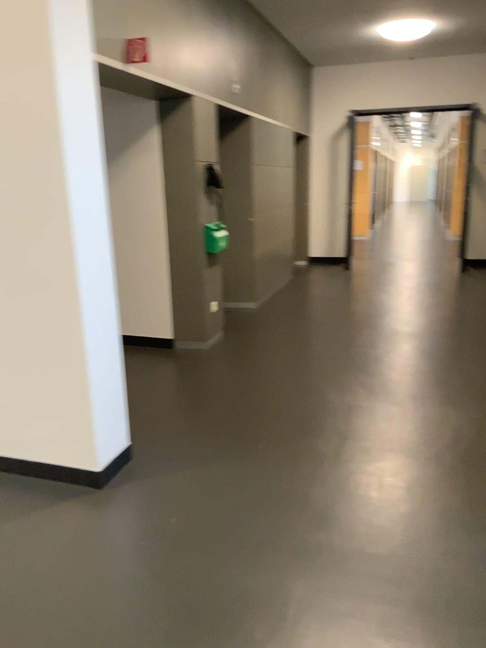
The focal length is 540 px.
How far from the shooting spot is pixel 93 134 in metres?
2.42

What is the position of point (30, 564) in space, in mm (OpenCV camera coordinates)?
(-838, 951, 2107)

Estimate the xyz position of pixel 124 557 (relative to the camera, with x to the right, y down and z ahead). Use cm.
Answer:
(-48, 93, 214)

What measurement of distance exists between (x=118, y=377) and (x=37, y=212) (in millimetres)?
936

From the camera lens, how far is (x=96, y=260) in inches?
99.3

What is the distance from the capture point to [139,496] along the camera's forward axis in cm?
255

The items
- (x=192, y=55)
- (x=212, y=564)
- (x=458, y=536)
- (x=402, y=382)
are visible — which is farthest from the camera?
(x=192, y=55)

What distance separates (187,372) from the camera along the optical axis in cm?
419

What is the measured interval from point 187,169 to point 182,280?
0.92 m

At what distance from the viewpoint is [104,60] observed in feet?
9.94

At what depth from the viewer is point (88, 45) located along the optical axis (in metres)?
2.34

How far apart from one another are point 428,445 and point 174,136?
2994mm

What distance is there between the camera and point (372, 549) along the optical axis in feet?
7.03

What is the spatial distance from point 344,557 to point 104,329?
1484 mm

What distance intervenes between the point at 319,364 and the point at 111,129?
2.54 metres

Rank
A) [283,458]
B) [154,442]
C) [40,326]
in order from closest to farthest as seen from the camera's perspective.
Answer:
[40,326] < [283,458] < [154,442]

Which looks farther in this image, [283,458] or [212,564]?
[283,458]

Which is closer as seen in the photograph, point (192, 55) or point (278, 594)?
point (278, 594)

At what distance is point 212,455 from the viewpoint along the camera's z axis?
2906 mm

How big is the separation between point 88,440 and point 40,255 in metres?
0.90

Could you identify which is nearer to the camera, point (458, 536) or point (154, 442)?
point (458, 536)

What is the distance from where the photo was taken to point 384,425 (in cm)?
320

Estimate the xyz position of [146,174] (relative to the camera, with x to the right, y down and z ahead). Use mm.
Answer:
(-808, -1225, 4465)
